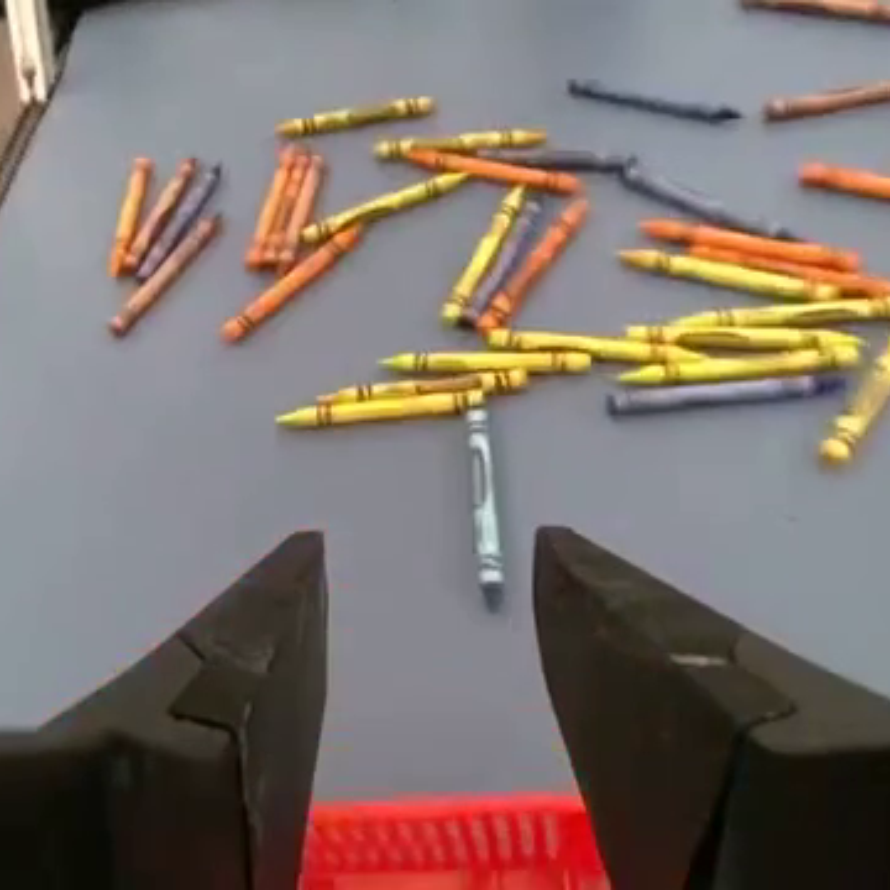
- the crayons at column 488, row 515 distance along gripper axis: 0.193 m.
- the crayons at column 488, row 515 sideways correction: 0.044 m right.
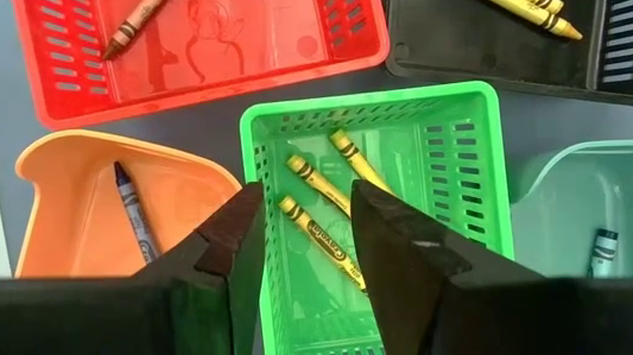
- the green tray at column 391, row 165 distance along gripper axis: 0.106 m.
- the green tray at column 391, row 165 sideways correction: 0.059 m right.
